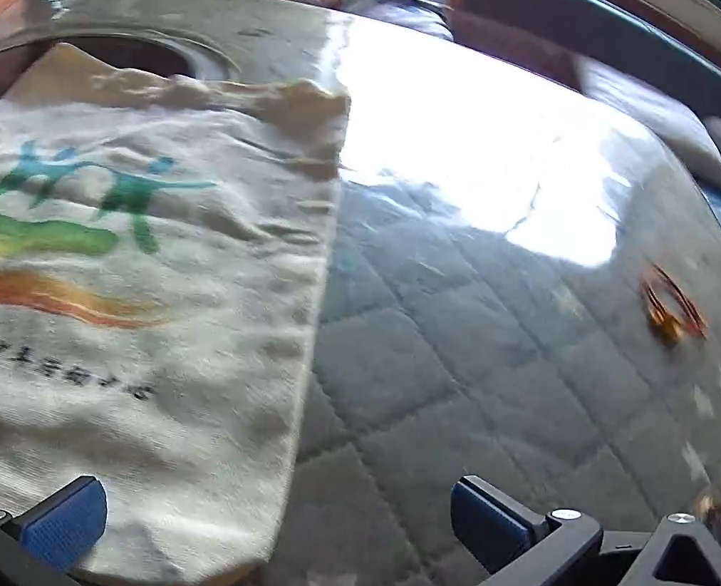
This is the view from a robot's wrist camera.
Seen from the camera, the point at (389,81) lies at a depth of 43 centimeters.
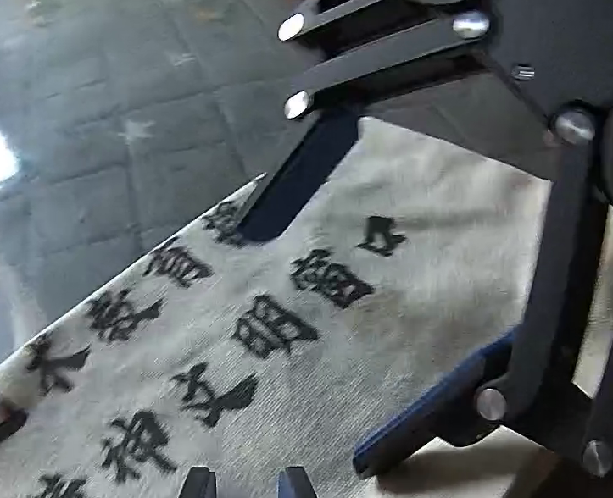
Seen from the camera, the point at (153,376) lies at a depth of 18 centimeters.
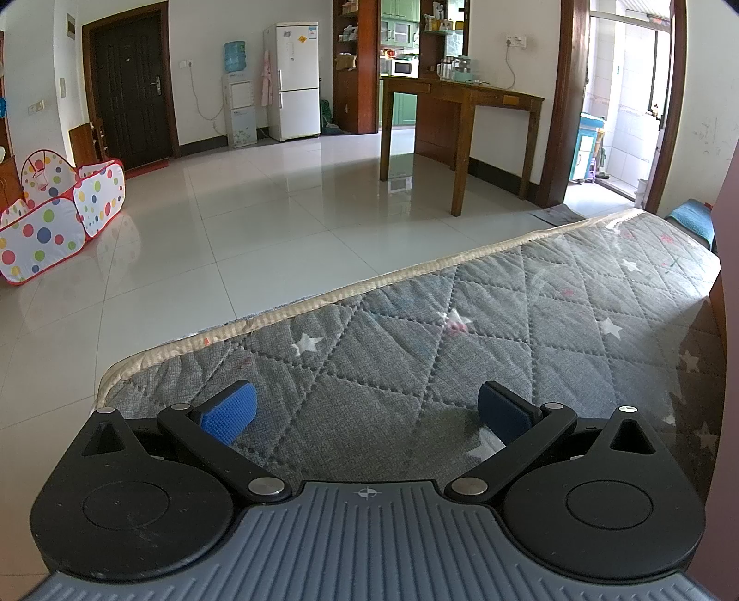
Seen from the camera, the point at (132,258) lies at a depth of 156 centimeters.
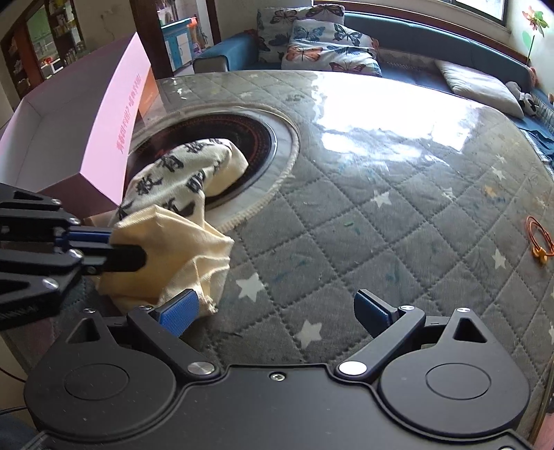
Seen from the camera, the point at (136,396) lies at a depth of 4 centimeters.
